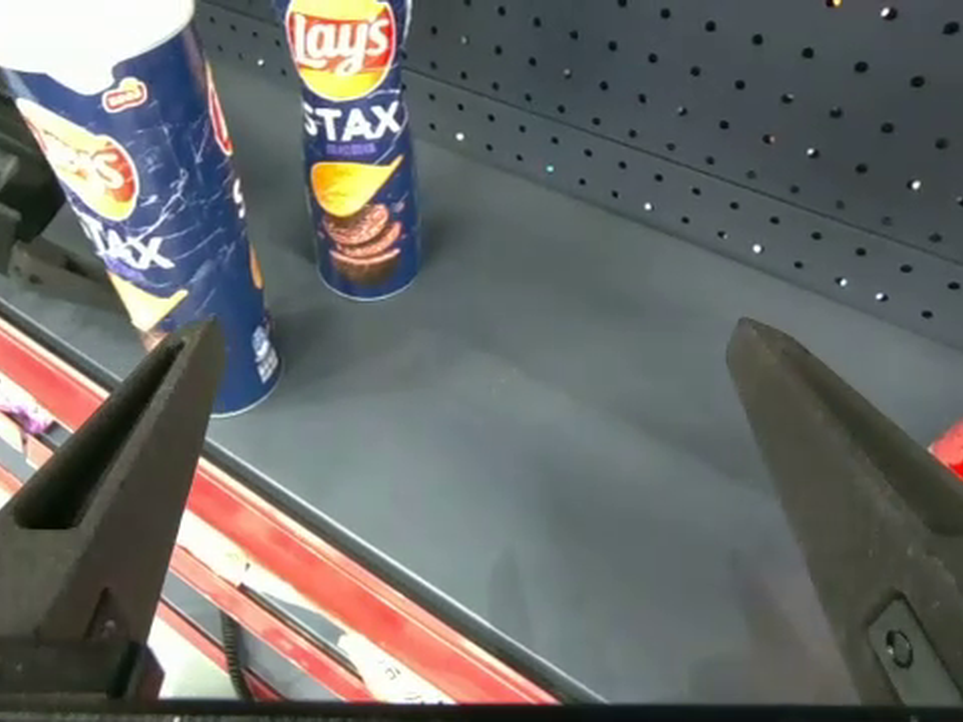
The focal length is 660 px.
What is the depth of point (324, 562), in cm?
30.9
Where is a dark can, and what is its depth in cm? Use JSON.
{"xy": [119, 111], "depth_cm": 20.5}
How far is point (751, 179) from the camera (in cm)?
39.0
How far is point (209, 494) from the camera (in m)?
0.337
